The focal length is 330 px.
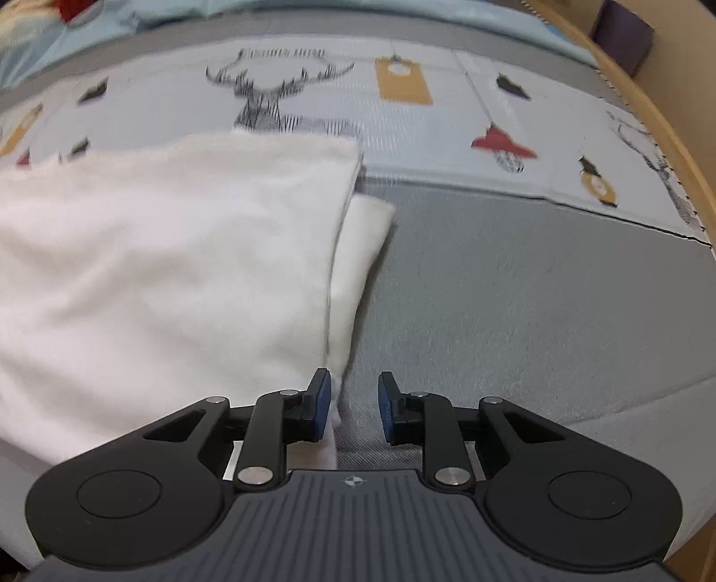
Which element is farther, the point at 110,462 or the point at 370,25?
the point at 370,25

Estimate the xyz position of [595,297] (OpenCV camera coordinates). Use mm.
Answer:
(208, -3, 237)

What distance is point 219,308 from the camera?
18.7 cm

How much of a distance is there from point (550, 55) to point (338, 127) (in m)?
0.600

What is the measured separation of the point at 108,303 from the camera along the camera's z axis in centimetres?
18.3

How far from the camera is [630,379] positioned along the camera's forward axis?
0.683ft

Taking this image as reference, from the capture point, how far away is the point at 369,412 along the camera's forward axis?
0.612ft

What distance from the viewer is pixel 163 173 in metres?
0.225

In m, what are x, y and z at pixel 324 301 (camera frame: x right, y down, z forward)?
(-0.018, 0.000, 0.191)

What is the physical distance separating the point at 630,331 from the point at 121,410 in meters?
0.400

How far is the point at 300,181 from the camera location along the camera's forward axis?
0.231 meters

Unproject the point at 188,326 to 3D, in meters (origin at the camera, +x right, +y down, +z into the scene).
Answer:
(-0.099, 0.015, 0.183)

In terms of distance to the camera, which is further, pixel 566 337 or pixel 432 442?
pixel 566 337

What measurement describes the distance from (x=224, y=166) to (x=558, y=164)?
34.0 centimetres

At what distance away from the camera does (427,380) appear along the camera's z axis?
0.197 metres

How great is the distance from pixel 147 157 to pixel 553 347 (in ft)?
1.216

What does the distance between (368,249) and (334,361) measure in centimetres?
7.6

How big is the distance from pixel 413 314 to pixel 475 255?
72mm

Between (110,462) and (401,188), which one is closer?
(110,462)

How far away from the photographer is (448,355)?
20.5 cm

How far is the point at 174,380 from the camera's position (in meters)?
0.173

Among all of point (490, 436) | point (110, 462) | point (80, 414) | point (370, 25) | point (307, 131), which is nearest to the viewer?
point (110, 462)

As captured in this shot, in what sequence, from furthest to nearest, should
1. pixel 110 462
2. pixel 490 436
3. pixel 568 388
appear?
pixel 568 388
pixel 490 436
pixel 110 462
